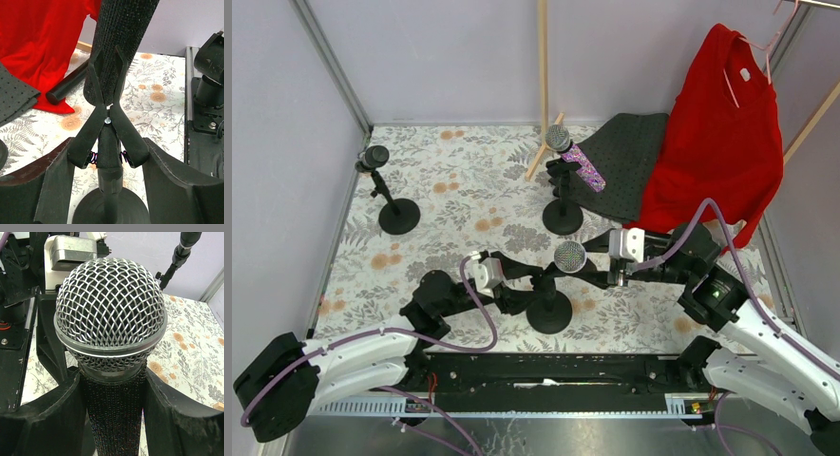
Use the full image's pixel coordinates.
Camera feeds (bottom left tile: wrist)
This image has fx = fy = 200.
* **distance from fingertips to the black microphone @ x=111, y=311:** 7.8 centimetres
